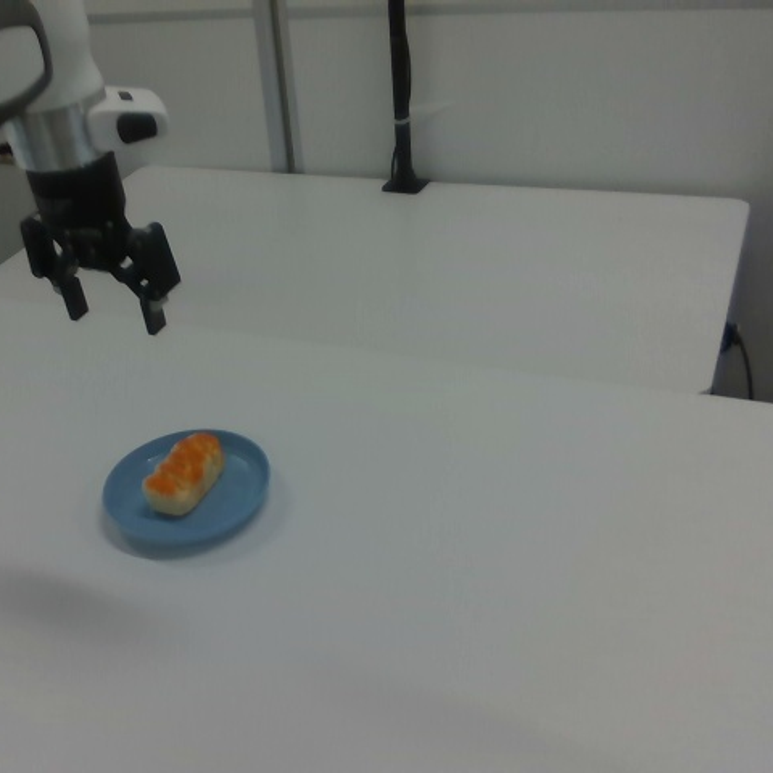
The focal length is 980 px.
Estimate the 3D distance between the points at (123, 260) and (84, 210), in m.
0.066
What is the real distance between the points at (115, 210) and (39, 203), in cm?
6.3
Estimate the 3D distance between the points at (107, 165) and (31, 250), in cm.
13.4
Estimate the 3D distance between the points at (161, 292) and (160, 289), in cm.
0.3
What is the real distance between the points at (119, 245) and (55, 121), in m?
0.122
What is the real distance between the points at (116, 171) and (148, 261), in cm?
8.0
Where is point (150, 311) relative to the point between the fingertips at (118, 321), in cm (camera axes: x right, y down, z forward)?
3.5, -0.6, -4.2
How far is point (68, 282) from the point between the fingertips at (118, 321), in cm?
5.8
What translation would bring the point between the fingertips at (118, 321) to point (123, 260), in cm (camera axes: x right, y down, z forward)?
1.2, -5.0, -5.4
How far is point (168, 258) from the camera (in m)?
0.842
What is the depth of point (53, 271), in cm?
90.6
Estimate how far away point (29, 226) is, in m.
0.876
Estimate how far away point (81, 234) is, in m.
0.850
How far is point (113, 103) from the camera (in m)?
0.781
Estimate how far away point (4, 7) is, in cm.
68.4
